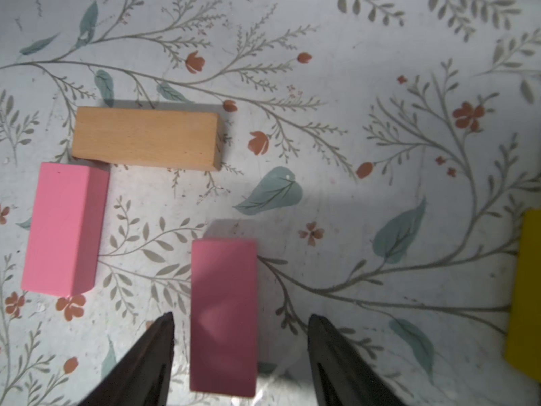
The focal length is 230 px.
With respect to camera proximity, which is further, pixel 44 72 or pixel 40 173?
pixel 44 72

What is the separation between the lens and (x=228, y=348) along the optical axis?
0.091 metres

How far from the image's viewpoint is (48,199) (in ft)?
0.330

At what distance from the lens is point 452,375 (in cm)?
10.8

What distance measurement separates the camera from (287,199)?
0.114 meters

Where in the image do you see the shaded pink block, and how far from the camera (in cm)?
[223,281], 9.3 cm

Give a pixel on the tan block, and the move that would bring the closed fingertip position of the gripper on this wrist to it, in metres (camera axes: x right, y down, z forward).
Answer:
(145, 139), offset (-0.050, -0.078, 0.008)

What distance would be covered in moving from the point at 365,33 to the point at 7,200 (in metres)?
0.218

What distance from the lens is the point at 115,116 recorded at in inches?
4.09

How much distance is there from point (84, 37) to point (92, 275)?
131 millimetres

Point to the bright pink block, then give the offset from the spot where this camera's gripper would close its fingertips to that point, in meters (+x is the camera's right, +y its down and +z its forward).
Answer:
[64,228], offset (-0.090, -0.038, 0.005)

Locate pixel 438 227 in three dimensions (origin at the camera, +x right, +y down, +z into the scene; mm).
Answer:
(75, 10, 113)

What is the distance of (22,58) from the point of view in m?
0.123

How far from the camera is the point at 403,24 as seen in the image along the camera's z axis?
0.392 feet

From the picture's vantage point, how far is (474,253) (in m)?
0.112

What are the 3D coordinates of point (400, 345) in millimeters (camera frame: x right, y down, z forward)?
(57, 59, 109)

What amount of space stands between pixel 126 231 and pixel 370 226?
12.4 centimetres

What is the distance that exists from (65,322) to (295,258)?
0.127 meters
